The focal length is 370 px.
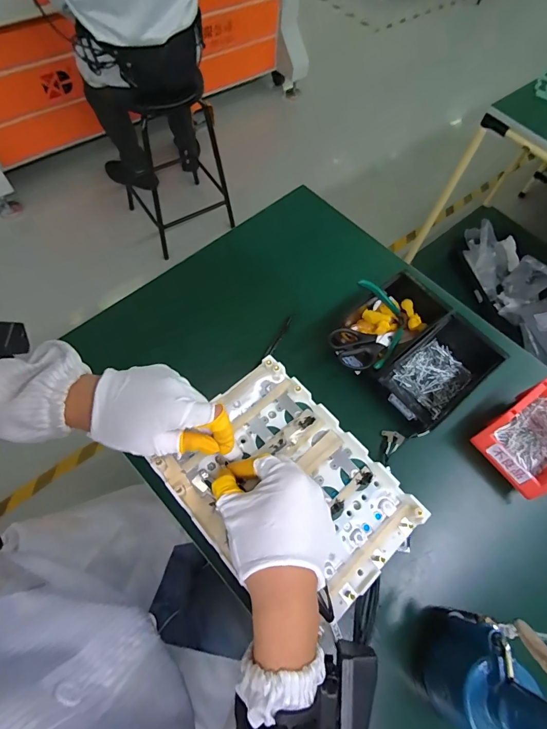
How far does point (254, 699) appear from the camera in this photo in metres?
0.24

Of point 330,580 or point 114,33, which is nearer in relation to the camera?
point 330,580

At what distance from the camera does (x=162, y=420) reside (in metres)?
0.33

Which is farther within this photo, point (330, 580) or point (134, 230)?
point (134, 230)

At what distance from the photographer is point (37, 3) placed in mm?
1357

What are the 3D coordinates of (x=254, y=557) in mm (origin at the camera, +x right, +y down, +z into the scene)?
(-14, 147, 284)

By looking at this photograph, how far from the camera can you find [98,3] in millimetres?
1060

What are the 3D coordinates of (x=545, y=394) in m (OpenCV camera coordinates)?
(0.430, 0.048, 0.586)

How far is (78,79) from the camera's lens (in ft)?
5.89

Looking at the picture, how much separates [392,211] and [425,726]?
2.32m

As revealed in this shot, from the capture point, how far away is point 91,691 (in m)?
0.29

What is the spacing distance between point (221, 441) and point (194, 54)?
1.51 meters

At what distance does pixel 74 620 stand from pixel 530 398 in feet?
2.00

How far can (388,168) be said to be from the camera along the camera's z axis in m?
2.17

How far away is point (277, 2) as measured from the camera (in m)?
2.02

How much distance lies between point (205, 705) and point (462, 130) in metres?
2.60

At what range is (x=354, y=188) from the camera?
2.24m

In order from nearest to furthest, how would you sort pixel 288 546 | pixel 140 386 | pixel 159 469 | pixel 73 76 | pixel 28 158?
pixel 288 546 < pixel 140 386 < pixel 159 469 < pixel 73 76 < pixel 28 158

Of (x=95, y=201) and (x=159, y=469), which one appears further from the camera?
(x=95, y=201)

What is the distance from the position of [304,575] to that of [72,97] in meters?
2.42

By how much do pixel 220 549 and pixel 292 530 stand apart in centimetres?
9.5

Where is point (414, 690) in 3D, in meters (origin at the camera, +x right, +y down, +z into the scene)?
(0.174, 0.403, 0.458)

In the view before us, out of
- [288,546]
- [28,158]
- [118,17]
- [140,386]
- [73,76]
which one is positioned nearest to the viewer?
[288,546]
